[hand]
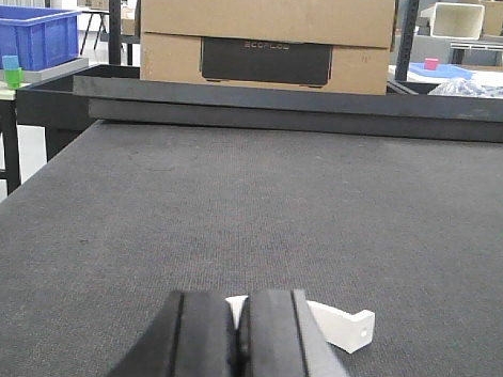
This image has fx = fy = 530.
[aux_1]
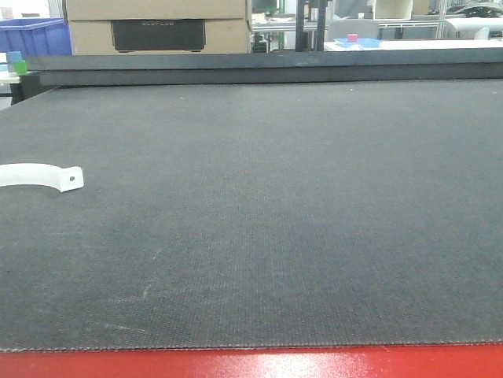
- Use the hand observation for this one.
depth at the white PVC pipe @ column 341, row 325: 37.7 cm
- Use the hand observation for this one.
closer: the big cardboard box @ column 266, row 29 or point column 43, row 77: the big cardboard box @ column 266, row 29
